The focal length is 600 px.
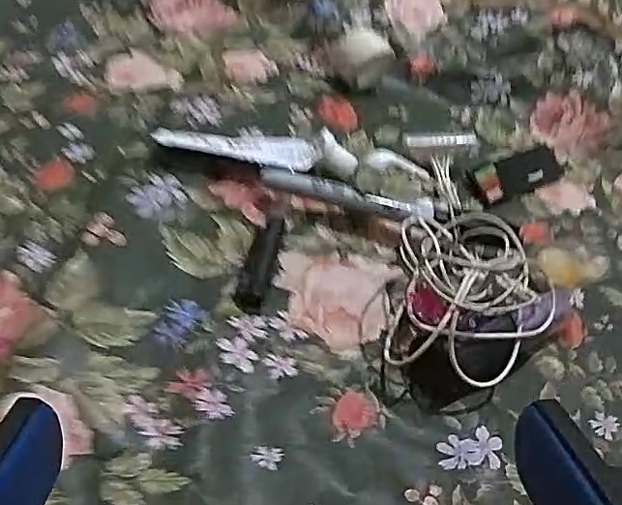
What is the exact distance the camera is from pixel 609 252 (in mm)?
318

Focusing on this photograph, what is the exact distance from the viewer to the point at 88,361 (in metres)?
0.218

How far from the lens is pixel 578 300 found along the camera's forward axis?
0.290 m

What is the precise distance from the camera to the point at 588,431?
0.240 metres

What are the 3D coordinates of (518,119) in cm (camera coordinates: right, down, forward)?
(14.4, -9.1, 38.6)

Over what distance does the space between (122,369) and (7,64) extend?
24.1 centimetres

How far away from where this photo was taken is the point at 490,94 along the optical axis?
0.388 m

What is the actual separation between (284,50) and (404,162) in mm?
124

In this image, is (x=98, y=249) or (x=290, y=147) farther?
(x=290, y=147)

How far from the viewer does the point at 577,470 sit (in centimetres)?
9.2

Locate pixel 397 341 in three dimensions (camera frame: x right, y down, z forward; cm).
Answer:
(3.7, 3.8, 25.3)

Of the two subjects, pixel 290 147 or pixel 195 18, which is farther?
pixel 195 18

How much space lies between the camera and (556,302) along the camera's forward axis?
0.285 metres

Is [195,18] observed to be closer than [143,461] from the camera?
No

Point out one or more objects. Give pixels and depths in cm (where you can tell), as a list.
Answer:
- cap [261,273]: 25.8 cm
- cord [464,279]

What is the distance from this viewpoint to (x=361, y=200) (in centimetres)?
28.9

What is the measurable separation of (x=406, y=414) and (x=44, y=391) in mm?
142

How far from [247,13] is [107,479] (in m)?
0.323
